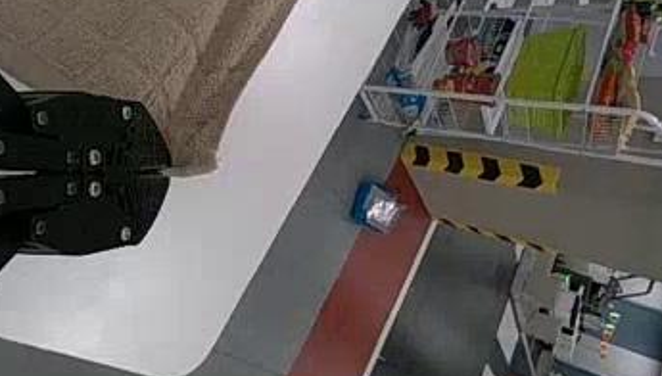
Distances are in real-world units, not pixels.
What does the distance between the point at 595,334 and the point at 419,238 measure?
34.502ft

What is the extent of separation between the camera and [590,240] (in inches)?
88.33

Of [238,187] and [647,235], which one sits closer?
[238,187]

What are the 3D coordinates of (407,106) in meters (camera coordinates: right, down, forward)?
(0.308, -0.332, 1.697)

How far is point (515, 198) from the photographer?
7.389 ft

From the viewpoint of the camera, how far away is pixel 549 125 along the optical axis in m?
1.52

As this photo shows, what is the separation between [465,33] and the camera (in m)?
2.41

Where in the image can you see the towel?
(125, 20)

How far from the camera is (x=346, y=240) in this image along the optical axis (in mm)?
2183

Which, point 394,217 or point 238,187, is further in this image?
point 394,217

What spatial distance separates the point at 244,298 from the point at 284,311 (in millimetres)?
296

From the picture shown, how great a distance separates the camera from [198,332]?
396 mm

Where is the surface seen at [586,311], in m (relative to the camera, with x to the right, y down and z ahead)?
(6.060, 2.943, 10.339)

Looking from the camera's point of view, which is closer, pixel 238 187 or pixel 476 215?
pixel 238 187

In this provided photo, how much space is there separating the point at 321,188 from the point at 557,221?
1.28m

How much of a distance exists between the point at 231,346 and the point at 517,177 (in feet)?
5.03

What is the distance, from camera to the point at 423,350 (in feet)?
11.62

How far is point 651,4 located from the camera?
1.52m
